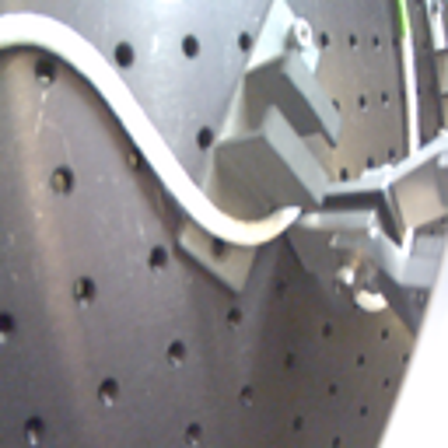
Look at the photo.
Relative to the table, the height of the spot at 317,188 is 28 mm.
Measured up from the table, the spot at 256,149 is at 21 mm.
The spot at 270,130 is 28 mm above the table.
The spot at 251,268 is 0 mm above the table.
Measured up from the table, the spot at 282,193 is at 17 mm.
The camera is 105 mm above the table.
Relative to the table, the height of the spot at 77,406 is 0 mm.
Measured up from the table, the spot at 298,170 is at 28 mm.
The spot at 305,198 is 25 mm above the table.
